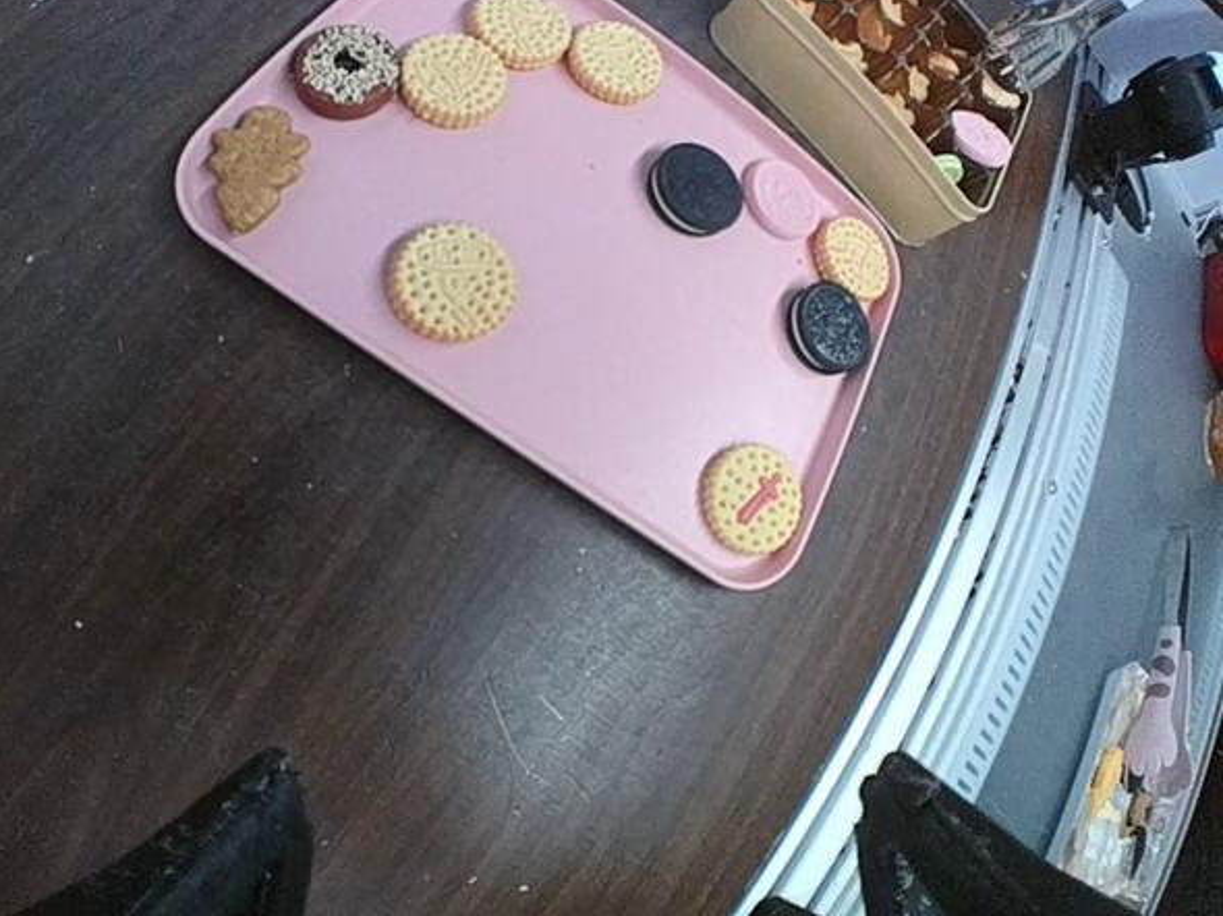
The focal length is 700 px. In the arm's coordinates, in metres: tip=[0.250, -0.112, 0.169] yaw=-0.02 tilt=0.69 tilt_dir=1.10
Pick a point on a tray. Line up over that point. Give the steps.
Tray: pixel (639, 357)
Going straight down, the gripper lands at: (434, 659)
Gap right in the picture ≈ 0.082 m
Gap up in the picture ≈ 0.123 m
Picture right, in the arm's axes = (cos(yaw), sin(yaw)) = (cos(-0.02), sin(-0.02)) = (1.000, -0.020)
Picture up, in the arm's axes = (-sin(yaw), cos(yaw)) = (0.020, 1.000)
Move = gap right × picture right + gap up × picture up = 0.082 × (1.000, -0.020) + 0.123 × (0.020, 1.000) = (0.084, 0.121) m
New position = tip + move = (0.250, -0.112) + (0.084, 0.121) = (0.334, 0.009) m
Distance to move = √(0.084² + 0.121²) = 0.147 m
Lined up to begin with (within 0.02 m)? 0.147 ≥ 0.02, so no
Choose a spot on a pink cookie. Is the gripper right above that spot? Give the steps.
Pink cookie: pixel (778, 191)
Going straight down, the gripper lands at: (434, 659)
Gap right in the picture ≈ 0.159 m
Gap up in the picture ≈ 0.220 m
Picture right, in the arm's axes = (cos(yaw), sin(yaw)) = (cos(-0.02), sin(-0.02)) = (1.000, -0.020)
Picture up, in the arm's axes = (-sin(yaw), cos(yaw)) = (0.020, 1.000)
Move = gap right × picture right + gap up × picture up = 0.159 × (1.000, -0.020) + 0.220 × (0.020, 1.000) = (0.163, 0.217) m
New position = tip + move = (0.250, -0.112) + (0.163, 0.217) = (0.413, 0.105) m
Distance to move = √(0.163² + 0.217²) = 0.271 m
Lined up (within 0.02 m)? 0.271 ≥ 0.02, so no
